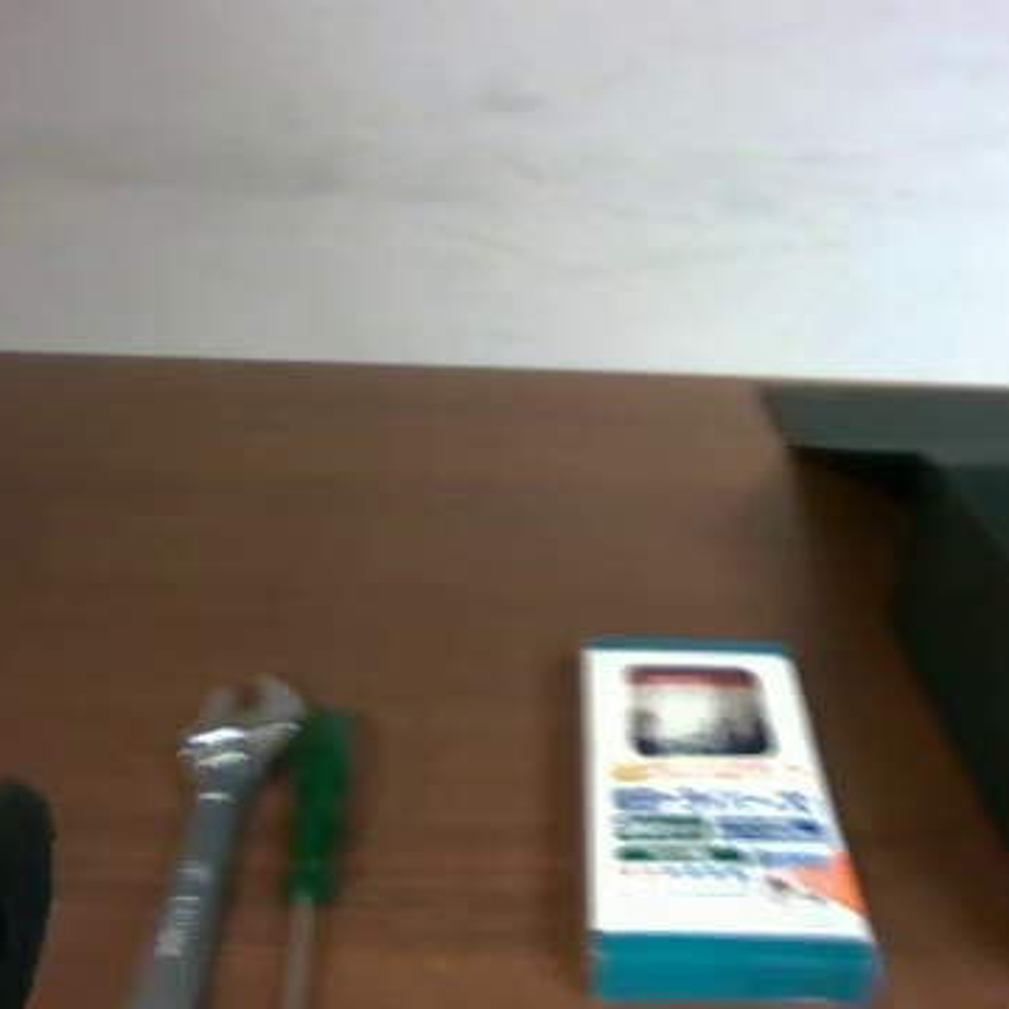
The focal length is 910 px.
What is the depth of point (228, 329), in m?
0.610
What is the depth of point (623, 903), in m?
0.252
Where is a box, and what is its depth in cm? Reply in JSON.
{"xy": [730, 920], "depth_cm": 24.8}
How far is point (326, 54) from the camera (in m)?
0.520
